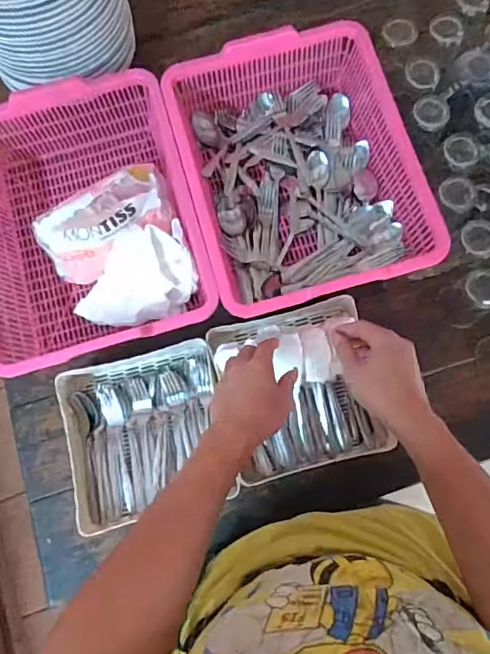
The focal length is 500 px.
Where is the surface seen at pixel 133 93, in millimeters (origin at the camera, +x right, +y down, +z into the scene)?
(-171, -358, 763)

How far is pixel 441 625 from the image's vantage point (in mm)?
333

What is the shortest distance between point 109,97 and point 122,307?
1.055 feet

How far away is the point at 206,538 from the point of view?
42.7 cm

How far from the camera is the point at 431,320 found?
2.433ft

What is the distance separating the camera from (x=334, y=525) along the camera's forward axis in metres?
0.53

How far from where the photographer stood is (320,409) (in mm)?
696

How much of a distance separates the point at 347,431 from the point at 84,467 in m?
0.36

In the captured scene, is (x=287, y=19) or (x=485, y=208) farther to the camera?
(x=287, y=19)

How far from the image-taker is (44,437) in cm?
72.5

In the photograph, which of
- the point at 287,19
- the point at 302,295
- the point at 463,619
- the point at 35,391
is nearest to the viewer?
the point at 463,619

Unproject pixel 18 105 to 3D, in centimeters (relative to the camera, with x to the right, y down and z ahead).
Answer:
(-32.6, -31.9, 71.9)

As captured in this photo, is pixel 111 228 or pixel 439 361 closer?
pixel 111 228

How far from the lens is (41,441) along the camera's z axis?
2.372 ft

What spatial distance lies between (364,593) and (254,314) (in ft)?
1.23

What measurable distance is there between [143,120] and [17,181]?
0.724 ft

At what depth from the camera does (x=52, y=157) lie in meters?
0.79

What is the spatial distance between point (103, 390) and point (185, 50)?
1.975 feet

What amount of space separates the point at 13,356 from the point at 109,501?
238 millimetres

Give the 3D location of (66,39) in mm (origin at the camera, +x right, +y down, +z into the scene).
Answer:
(-265, -427, 736)

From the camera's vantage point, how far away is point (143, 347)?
0.79 m

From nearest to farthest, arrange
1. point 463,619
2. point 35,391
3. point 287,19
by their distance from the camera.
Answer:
point 463,619 < point 35,391 < point 287,19
